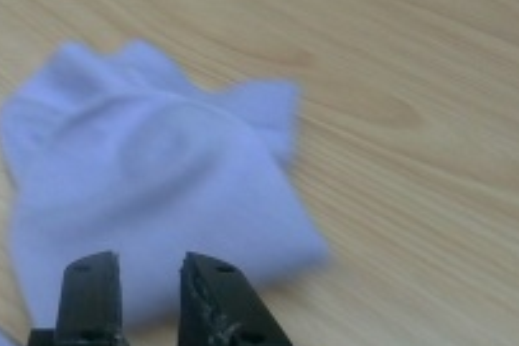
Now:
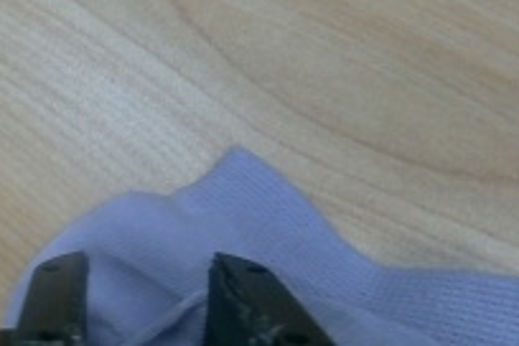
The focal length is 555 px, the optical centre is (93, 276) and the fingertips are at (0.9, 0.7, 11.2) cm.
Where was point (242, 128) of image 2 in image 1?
[142, 27]
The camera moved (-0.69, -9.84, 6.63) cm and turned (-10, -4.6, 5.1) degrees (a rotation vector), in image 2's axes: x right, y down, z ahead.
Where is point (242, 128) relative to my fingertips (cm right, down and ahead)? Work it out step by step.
In image 1: (142, 27)
Lens distortion: small
With the camera's turn undone = (142, 27) rotated by (10, 4.6, -5.1) degrees = (165, -110)
Disparity in y = -110 - 128 = -238 px
Pixels from centre = -110 - 276 = -386 px
Depth = (focal length * move down - pixels from centre * move ahead) / disparity = (555 * (-9.84) - (-386) * 6.63) / (-238) = (-5461.2 - (-2559.18)) / (-238) = -2902.02 / (-238) = 12.2 cm
Right of the camera = (x - centre x) * depth / focal length = (242 - 93) * 12.2 / 555 = 3.3 cm
Down from the camera = (y - centre y) * depth / focal length = (128 - 276) * 12.2 / 555 = -3.3 cm
From the fingertips = (right, down, depth) - fingertips = (3.3, -3.3, 12.2) - (0.9, 0.7, 11.2) = (2.4, -4.0, 1.0) cm
Between the fingers? no
